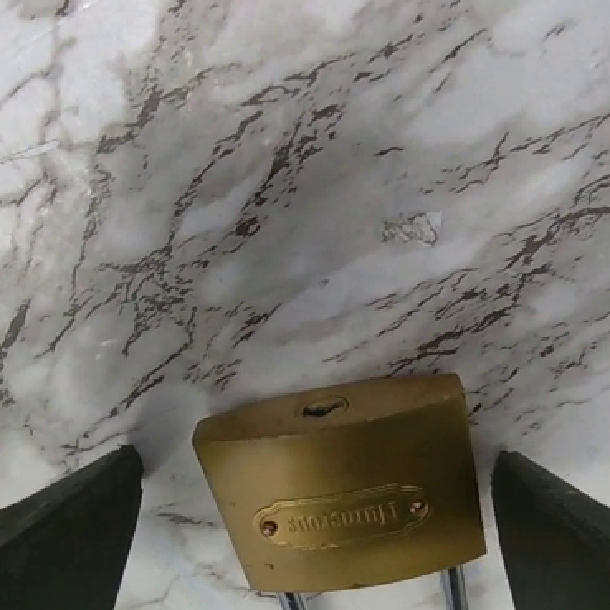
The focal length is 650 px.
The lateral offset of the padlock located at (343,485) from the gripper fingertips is 0.006 m right.
